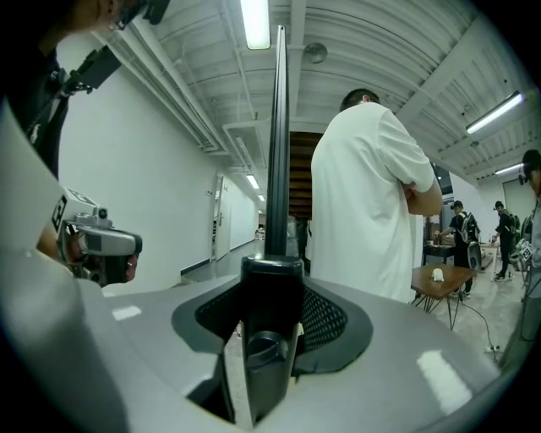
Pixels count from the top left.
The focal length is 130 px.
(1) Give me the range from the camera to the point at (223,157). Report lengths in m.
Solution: 2.984 metres, roughly.
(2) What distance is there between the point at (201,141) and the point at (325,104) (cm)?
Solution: Around 218.6 centimetres, point to point.
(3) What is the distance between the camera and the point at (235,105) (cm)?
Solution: Around 156.3 centimetres.
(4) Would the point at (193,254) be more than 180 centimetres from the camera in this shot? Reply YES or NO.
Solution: YES.
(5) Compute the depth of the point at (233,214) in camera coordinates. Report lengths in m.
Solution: About 3.939 metres from the camera.
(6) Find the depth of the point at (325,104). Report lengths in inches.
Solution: I'd say 56.9 inches.
